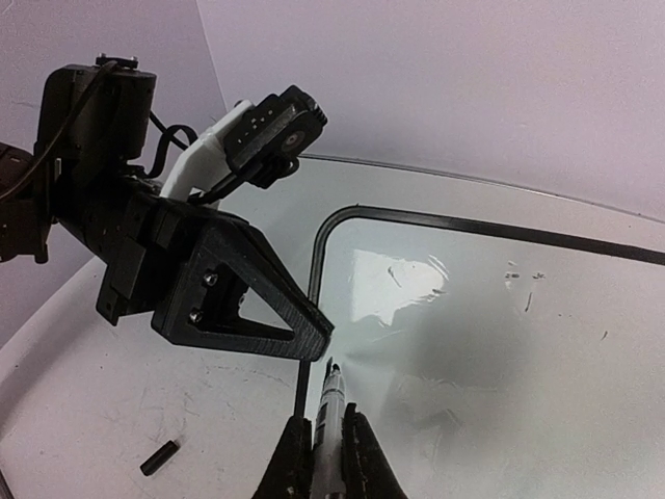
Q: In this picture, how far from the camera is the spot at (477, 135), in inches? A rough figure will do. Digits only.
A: 20
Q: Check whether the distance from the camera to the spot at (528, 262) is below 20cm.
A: Yes.
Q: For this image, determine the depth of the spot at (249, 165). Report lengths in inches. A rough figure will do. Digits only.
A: 7
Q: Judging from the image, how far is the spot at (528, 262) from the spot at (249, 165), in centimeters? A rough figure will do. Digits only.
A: 13
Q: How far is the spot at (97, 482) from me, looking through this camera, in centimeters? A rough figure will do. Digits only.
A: 24
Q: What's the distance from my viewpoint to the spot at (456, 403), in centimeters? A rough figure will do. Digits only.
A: 14
